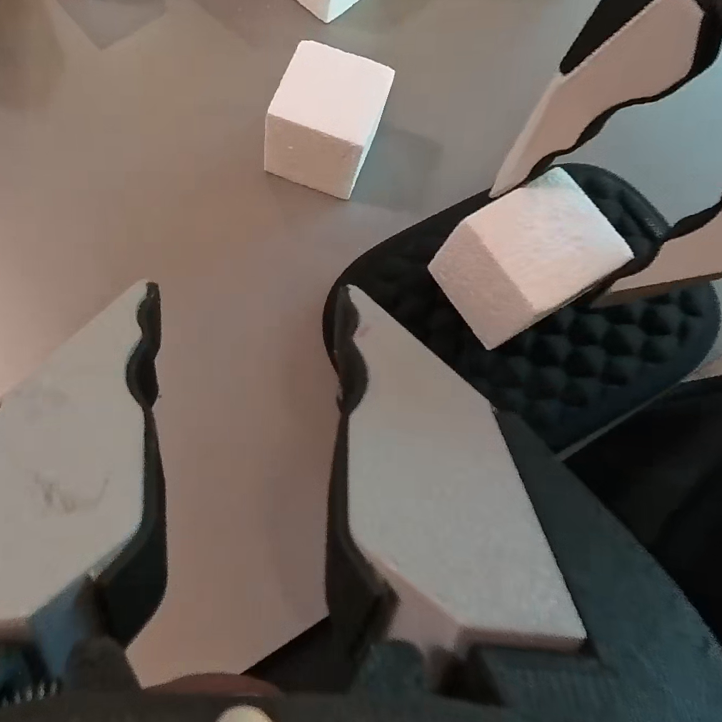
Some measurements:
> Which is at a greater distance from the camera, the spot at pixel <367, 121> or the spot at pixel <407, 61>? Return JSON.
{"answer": "spot at pixel <407, 61>"}
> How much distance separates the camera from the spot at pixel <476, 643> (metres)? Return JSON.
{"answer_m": 0.067}
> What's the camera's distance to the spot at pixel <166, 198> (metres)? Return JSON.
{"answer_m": 0.295}
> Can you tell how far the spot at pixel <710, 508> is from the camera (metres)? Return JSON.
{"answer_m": 0.272}
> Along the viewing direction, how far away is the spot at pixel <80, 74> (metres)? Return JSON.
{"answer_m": 0.305}
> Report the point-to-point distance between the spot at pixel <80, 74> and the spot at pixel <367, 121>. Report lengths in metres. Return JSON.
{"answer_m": 0.177}
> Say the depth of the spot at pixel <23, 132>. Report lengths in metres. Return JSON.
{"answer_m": 0.289}
